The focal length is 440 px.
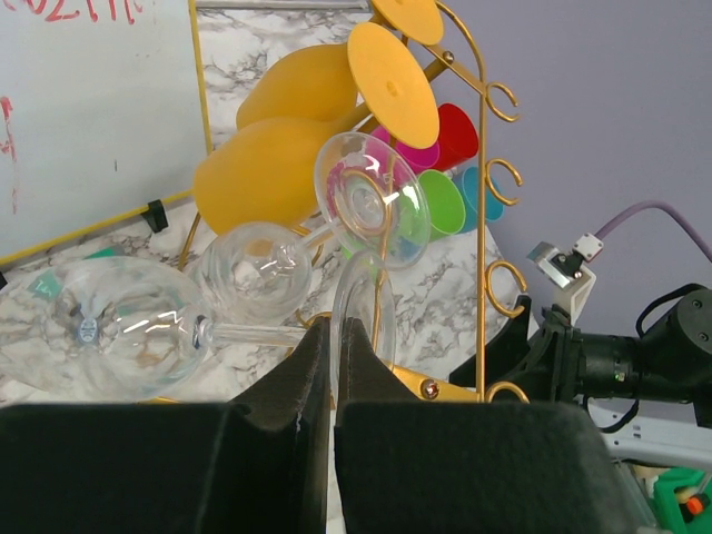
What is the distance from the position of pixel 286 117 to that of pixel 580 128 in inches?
24.54

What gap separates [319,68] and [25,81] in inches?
8.77

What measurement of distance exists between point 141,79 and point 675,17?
69.0 cm

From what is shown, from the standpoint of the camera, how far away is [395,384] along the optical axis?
0.088 metres

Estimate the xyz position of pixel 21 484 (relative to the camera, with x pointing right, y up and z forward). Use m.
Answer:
(-0.023, -0.015, 0.030)

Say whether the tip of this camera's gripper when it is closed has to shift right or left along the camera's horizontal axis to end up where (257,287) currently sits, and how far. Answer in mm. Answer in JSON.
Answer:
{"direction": "left", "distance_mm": 49}

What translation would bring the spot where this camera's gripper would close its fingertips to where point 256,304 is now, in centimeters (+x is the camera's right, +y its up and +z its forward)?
(-4.8, 0.2, 8.4)

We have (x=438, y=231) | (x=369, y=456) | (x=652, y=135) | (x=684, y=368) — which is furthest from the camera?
(x=652, y=135)

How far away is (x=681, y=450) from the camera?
54.0cm

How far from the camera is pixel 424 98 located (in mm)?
259

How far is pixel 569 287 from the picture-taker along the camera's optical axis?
0.377 meters

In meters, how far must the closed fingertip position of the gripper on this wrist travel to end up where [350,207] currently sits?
0.068

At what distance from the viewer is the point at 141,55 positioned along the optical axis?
376mm

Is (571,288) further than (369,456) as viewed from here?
Yes

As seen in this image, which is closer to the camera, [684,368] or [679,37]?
[684,368]

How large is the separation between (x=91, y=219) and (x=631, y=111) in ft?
2.474

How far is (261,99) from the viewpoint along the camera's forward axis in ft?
1.092

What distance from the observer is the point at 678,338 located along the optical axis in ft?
1.080

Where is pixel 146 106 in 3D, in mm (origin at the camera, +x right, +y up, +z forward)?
(-198, 154, 401)

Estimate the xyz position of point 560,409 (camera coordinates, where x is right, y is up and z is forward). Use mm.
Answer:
(15, -11, 33)

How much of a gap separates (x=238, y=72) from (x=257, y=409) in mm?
640

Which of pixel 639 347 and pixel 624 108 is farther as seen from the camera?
pixel 624 108

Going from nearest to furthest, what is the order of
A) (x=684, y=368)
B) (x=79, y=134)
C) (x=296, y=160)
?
(x=296, y=160), (x=684, y=368), (x=79, y=134)

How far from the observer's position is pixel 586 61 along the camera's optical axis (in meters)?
0.686

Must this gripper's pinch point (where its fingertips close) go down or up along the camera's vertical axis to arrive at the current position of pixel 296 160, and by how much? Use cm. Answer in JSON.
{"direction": "up", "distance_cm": 9.1}

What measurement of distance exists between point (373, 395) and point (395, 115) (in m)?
0.188

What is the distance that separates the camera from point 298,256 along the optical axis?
25.2cm
